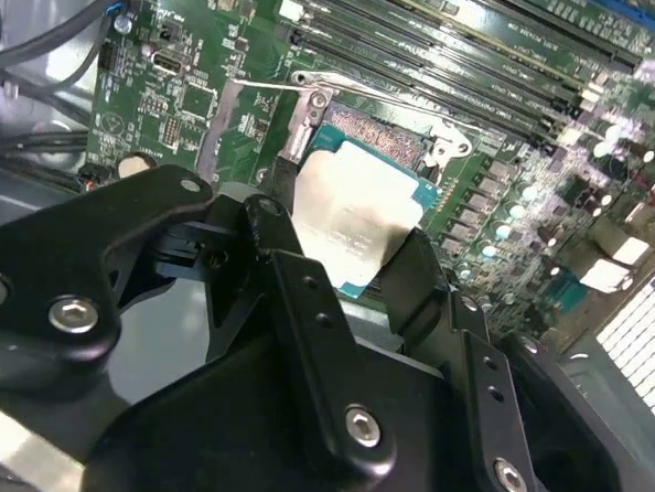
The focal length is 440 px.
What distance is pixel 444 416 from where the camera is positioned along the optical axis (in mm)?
83

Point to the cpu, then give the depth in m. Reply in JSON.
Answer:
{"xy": [352, 222], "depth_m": 0.143}

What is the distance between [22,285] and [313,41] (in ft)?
0.601

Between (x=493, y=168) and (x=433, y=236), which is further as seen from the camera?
(x=433, y=236)

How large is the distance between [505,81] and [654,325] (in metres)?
0.148

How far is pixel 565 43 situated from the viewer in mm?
209

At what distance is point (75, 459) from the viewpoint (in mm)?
54

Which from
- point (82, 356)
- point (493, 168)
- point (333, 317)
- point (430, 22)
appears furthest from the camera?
point (493, 168)

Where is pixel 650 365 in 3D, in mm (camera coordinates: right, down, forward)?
(164, 61, 225)

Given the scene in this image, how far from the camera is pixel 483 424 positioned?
0.076 meters

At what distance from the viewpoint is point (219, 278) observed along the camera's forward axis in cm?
10.8

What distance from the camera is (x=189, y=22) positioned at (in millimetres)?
204

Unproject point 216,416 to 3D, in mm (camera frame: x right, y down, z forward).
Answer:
(-16, 24, 63)

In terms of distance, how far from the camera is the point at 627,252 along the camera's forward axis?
0.790 feet

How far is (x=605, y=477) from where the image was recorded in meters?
0.084

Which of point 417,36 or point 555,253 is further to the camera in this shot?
point 555,253

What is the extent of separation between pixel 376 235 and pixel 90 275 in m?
0.095

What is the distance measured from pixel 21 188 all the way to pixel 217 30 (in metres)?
0.154
